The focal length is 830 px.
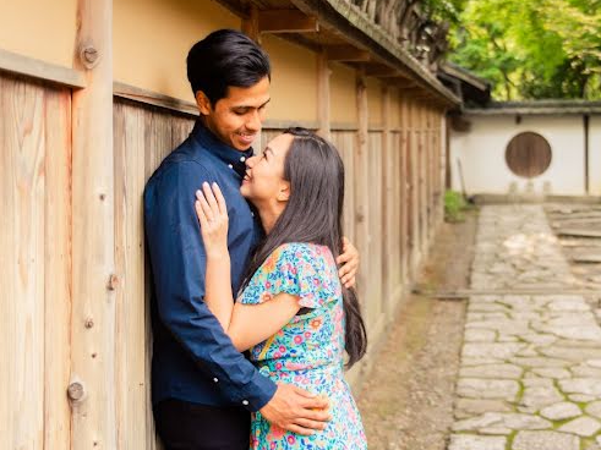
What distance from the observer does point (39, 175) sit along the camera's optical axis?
2.24 metres

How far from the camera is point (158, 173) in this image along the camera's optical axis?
2.76 metres

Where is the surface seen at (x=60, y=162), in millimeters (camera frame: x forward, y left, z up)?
(2345, 651, 174)

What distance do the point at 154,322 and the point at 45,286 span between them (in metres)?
0.69

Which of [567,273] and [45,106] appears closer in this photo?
[45,106]

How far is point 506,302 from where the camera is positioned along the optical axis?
11008 mm

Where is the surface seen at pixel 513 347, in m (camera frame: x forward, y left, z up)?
(8.61, -2.24, -1.30)

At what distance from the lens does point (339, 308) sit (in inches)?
109

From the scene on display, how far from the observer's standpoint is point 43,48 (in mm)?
2243

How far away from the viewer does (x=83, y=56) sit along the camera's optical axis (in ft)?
7.88

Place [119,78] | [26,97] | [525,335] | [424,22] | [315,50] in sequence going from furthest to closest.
[424,22] → [525,335] → [315,50] → [119,78] → [26,97]

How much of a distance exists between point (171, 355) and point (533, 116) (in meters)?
22.6

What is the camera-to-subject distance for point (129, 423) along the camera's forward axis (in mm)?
2748

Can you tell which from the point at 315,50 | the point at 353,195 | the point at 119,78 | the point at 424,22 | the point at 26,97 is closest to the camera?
the point at 26,97

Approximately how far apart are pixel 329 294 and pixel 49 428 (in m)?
0.88

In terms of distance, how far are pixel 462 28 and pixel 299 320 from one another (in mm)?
15604

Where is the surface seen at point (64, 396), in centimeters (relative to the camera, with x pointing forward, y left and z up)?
(240, 65, -47)

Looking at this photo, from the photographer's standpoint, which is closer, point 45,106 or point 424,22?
point 45,106

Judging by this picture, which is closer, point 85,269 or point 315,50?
point 85,269

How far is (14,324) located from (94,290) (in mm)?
324

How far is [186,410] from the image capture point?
108 inches

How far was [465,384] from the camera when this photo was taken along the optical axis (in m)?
7.36

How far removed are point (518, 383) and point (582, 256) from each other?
7.87 m
